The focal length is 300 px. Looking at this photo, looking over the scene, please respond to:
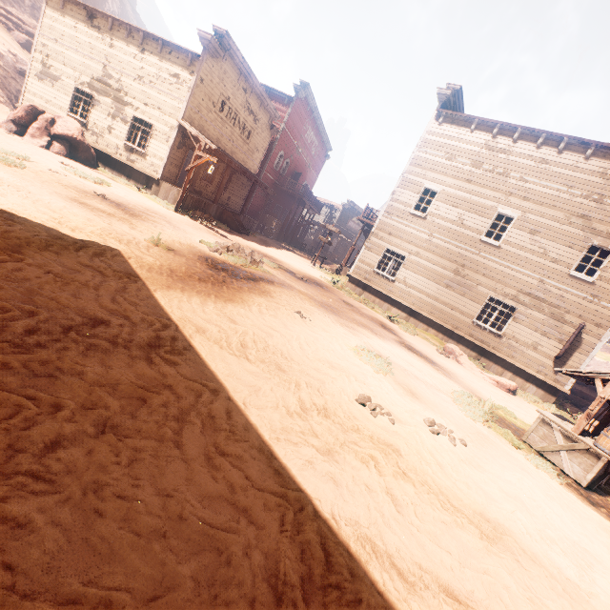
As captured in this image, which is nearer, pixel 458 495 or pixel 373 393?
pixel 458 495

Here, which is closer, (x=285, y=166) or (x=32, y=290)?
(x=32, y=290)

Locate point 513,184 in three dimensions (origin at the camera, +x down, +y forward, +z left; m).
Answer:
(-5.97, 15.09, -10.31)

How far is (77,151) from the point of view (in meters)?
14.9

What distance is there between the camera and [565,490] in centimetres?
547

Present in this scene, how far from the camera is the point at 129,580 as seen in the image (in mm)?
1539

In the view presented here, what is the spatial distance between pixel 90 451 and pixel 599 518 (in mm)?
7264

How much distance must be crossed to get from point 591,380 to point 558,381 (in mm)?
8817

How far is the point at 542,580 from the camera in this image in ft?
9.52

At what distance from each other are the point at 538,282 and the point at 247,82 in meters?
19.8

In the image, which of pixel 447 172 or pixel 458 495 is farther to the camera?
pixel 447 172

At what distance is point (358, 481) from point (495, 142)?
18.5m

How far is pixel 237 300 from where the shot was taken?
6.56 meters

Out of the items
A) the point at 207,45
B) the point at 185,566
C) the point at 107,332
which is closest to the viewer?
the point at 185,566

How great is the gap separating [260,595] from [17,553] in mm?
1236

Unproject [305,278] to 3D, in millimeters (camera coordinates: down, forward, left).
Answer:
(-1257, 14625, -23)

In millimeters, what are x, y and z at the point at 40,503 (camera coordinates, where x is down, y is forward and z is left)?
(1070, 1642, 1424)

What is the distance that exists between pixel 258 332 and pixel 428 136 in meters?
17.3

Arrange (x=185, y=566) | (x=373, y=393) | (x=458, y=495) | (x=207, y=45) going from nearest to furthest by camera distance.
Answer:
(x=185, y=566) < (x=458, y=495) < (x=373, y=393) < (x=207, y=45)

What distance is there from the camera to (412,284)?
679 inches

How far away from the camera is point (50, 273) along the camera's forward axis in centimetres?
398

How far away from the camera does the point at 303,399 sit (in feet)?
13.2

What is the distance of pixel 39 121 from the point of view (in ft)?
45.9
